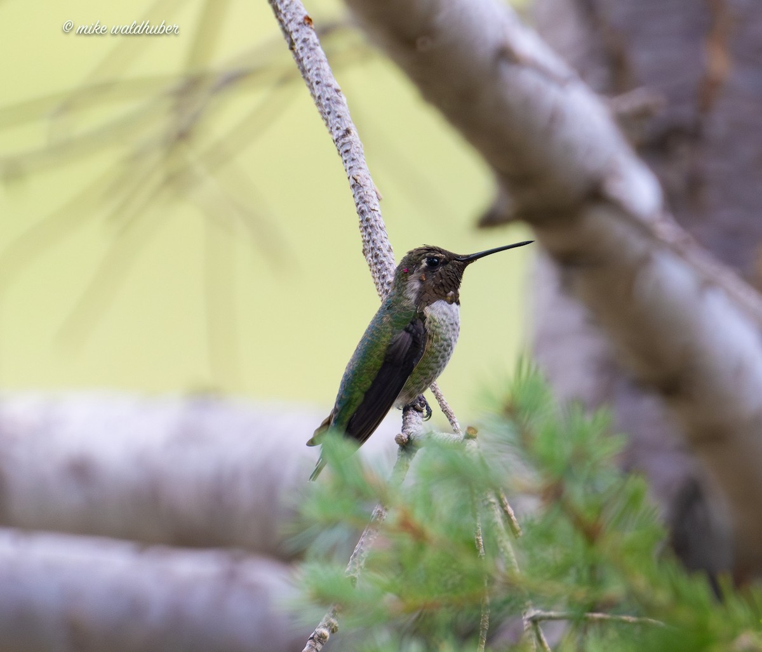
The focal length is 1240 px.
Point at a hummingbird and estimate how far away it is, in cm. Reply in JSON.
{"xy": [403, 343], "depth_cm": 32.4}
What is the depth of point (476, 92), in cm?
40.2
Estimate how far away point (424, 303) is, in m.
0.33
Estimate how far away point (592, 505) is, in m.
0.19
